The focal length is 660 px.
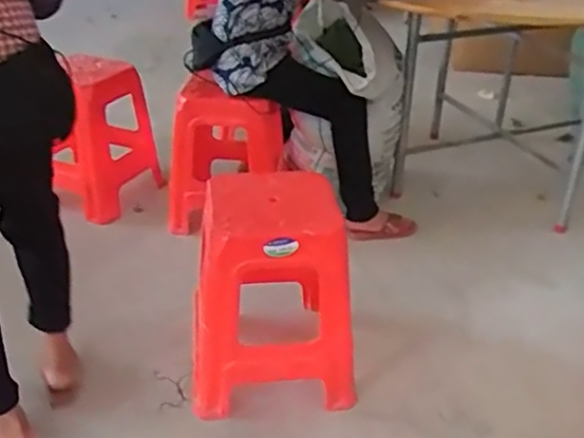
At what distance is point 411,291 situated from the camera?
1.98m

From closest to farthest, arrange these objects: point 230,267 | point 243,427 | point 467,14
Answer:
1. point 230,267
2. point 243,427
3. point 467,14

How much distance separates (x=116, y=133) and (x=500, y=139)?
1.39 meters

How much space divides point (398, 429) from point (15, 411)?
32.39 inches

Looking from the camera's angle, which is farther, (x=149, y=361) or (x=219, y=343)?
(x=149, y=361)

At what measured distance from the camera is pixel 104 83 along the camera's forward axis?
1.98 m

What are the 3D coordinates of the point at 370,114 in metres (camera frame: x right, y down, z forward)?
(0.246, -0.329, 2.111)

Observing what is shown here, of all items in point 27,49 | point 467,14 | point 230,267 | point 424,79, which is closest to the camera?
point 27,49

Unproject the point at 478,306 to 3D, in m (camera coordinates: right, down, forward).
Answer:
(0.549, 0.258, 1.963)

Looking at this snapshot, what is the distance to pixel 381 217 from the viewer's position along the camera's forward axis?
7.312 ft

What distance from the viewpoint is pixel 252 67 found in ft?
6.29

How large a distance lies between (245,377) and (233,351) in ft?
0.24

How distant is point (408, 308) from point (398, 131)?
2.124 ft

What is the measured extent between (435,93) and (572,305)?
1.23 m

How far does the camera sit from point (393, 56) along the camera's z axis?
2.20 m

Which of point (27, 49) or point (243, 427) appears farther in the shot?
point (243, 427)

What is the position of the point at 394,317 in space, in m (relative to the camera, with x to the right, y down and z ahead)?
(0.290, 0.278, 1.883)

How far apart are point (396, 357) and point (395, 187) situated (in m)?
0.83

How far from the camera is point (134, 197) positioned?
2.12 metres

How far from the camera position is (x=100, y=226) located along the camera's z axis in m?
2.01

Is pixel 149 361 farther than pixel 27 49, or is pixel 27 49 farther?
pixel 149 361

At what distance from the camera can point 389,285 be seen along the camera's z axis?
198.3 cm

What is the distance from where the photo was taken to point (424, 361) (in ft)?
5.73
